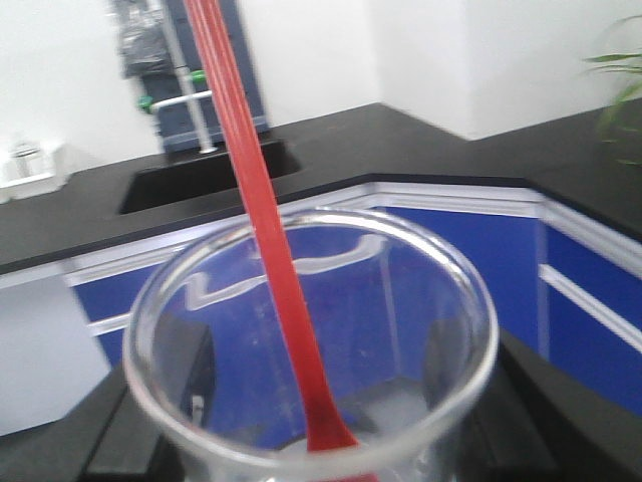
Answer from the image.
Calculate the distance from the thin red stick at pixel (x=266, y=231) to the spot at (x=91, y=219). (Unit: m) about 1.362 metres
What's the distance between the spot at (x=409, y=42) and the spot at (x=640, y=266), in m? about 0.981 metres
What depth would a depth sensor at the camera report for the spot at (x=91, y=219), in m? about 1.319 metres
Is the spot at (x=422, y=168) nearer to the camera than the thin red stick at pixel (x=266, y=231), or the other way round? the thin red stick at pixel (x=266, y=231)
Estimate how far from the lens the spot at (x=409, y=42) is. (Unit: m) about 1.539 metres
The spot at (x=318, y=404) closer than the spot at (x=640, y=266)? yes
Camera distance of the spot at (x=497, y=354), in m? about 0.095 metres
